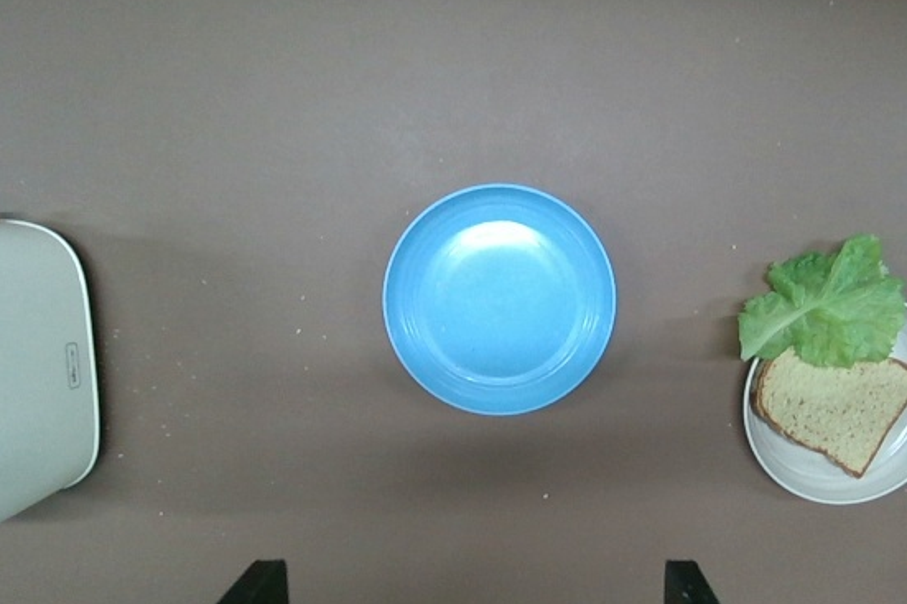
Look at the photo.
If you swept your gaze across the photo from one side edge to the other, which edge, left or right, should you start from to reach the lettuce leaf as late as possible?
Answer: left
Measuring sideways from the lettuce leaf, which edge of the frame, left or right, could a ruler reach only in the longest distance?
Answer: left
